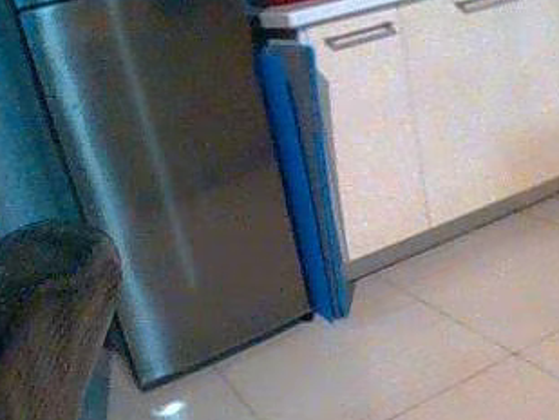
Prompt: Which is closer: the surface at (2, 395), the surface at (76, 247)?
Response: The surface at (2, 395).

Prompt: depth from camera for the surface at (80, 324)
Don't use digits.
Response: Nine centimetres.

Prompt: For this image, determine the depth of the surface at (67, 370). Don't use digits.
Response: Nine centimetres.

